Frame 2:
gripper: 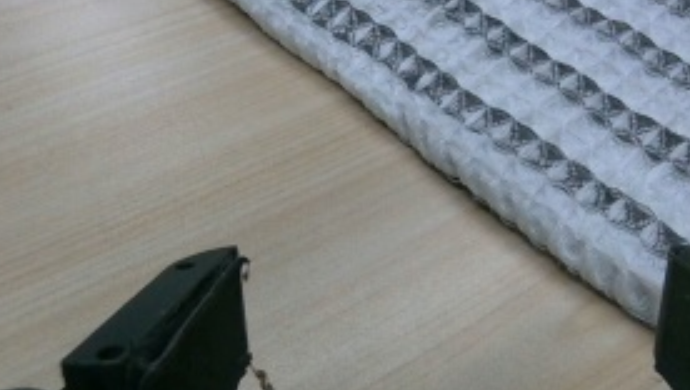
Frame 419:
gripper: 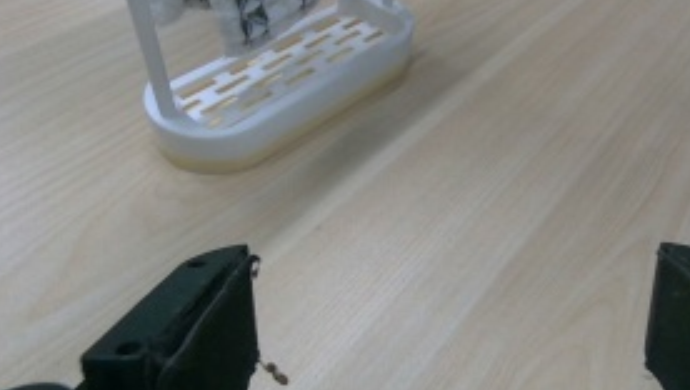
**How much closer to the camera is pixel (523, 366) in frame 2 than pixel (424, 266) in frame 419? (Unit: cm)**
11.9 centimetres

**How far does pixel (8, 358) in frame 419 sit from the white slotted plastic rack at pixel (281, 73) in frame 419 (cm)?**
About 18.8 centimetres

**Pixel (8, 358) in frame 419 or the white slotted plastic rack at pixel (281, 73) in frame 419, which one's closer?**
Pixel (8, 358) in frame 419

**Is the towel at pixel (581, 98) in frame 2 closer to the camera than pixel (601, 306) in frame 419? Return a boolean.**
True

